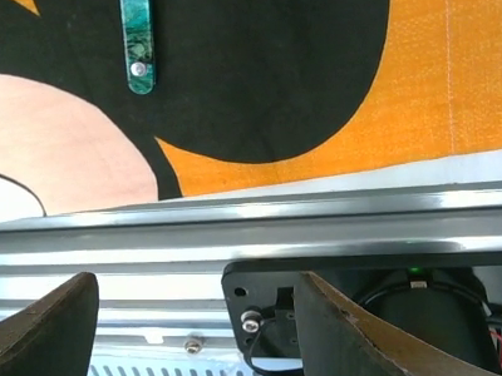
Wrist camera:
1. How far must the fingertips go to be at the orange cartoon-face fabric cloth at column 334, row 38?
10.8 cm
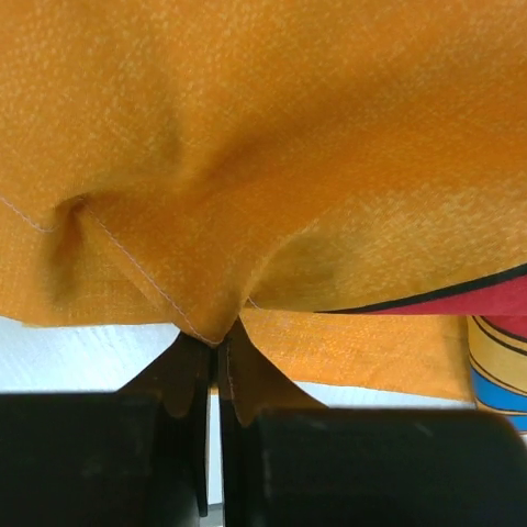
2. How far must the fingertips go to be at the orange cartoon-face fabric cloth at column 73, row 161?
7.0 cm
